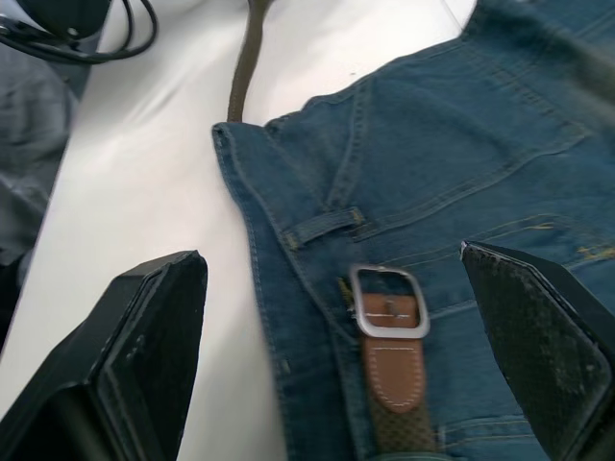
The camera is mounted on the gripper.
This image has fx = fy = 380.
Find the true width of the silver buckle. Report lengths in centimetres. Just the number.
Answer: 3.7
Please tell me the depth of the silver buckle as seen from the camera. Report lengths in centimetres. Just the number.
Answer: 18.8
